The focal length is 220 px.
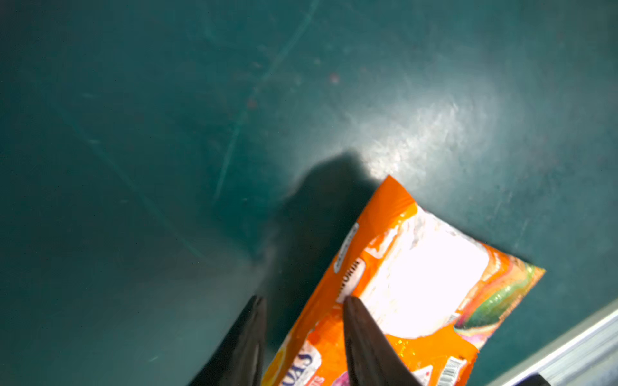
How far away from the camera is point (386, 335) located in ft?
0.397

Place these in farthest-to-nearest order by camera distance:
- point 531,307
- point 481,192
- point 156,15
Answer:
point 531,307, point 481,192, point 156,15

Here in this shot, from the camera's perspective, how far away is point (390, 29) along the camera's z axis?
0.088 metres

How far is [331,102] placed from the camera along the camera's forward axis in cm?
9.4

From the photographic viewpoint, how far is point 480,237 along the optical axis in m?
0.131

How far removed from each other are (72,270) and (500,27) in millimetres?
216

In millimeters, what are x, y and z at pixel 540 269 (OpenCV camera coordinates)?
(149, 49, 137)

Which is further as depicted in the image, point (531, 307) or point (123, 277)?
point (531, 307)

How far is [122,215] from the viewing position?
97mm

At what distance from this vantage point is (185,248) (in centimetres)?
11.0

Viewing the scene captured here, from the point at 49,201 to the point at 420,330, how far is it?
7.47 inches

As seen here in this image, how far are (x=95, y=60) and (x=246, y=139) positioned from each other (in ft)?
0.189

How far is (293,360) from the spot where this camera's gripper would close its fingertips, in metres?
0.028

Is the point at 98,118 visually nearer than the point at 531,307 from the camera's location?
Yes

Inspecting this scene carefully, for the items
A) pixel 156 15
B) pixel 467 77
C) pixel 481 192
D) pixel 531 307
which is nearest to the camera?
pixel 156 15

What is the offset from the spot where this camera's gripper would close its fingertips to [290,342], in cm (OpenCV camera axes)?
(-0.8, 2.2, 1.2)

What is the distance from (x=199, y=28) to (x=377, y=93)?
2.93 inches

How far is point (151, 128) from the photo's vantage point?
8.8cm

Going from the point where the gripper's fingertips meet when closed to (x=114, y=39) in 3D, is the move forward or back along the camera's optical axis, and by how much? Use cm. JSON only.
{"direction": "back", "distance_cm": 1.8}

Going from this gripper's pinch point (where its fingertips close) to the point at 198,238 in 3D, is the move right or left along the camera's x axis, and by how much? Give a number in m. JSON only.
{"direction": "left", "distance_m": 0.054}

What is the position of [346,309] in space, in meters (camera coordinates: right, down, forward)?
(0.017, 0.048, 0.089)

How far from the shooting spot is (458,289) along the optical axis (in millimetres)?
119

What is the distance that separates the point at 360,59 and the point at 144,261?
13.4 centimetres

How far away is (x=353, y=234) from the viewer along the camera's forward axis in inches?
3.89

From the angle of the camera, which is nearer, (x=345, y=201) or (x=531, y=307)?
(x=345, y=201)

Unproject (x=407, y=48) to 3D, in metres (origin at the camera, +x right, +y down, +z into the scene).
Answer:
(0.043, -0.055, 0.092)

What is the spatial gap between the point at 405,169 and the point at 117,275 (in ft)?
0.496
